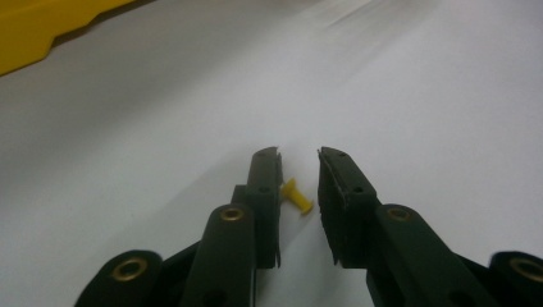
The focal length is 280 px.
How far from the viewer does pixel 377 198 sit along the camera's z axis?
74mm

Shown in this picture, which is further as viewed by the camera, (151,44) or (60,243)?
(151,44)

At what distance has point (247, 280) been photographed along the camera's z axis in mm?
51

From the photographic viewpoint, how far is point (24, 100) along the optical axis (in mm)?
119

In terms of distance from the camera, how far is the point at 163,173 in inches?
4.46

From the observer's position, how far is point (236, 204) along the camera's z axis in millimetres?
73

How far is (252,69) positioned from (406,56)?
3.96 inches

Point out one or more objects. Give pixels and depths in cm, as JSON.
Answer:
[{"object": "small yellow peg", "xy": [296, 196], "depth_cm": 11.8}]

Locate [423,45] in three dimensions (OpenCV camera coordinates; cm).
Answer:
(10.1, -7.2, 18.4)

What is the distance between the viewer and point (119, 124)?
12.1cm

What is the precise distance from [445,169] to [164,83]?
145mm

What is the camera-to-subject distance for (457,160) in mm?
141

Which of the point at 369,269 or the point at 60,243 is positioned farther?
the point at 60,243

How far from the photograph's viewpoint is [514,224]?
0.128 meters

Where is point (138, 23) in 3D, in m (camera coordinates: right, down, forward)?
(-0.073, -0.072, 0.152)

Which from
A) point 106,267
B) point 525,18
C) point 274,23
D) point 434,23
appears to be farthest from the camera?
point 525,18

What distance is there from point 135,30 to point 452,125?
181 millimetres

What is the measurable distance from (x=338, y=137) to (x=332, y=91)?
0.097ft
